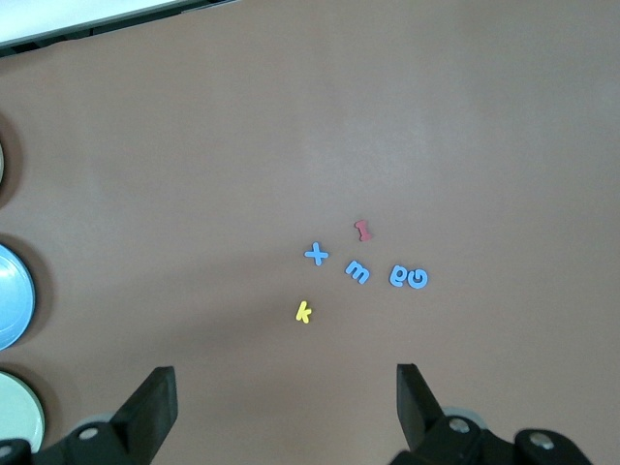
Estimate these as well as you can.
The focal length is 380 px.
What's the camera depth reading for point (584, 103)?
Around 57.3 cm.
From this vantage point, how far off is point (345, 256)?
Around 60.7 cm.
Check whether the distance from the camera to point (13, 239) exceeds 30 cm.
Yep.
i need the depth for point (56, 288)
Around 62.3 cm.
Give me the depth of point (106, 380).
Around 63.7 cm.
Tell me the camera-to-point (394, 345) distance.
Around 61.9 cm.
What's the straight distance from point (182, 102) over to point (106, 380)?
Around 48.5 cm.
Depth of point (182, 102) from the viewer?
Around 58.7 cm.
